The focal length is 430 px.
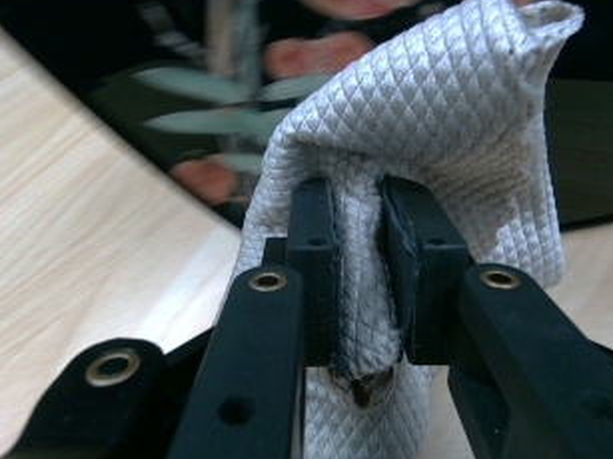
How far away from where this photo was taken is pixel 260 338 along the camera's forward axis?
0.199 ft

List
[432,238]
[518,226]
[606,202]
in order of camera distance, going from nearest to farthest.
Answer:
[432,238]
[518,226]
[606,202]

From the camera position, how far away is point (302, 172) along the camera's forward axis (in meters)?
0.098

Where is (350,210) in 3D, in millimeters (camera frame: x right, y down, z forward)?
(10, -4, 98)

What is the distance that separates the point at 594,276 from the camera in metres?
0.126

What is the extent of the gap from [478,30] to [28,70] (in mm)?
242

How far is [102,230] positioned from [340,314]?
0.116 m

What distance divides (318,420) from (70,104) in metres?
0.194

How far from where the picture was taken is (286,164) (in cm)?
9.6

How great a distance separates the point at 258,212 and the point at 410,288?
0.141 feet

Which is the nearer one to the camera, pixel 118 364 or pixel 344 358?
pixel 118 364

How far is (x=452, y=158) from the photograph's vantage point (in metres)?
0.092

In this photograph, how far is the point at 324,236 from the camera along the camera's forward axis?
0.079 m

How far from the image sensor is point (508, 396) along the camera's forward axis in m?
0.056

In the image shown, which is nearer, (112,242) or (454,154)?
(454,154)

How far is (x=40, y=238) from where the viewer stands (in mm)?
168

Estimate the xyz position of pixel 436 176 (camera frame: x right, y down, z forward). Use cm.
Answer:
(3.0, -1.2, 10.0)

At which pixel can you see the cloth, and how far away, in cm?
(424, 128), 8.8 cm
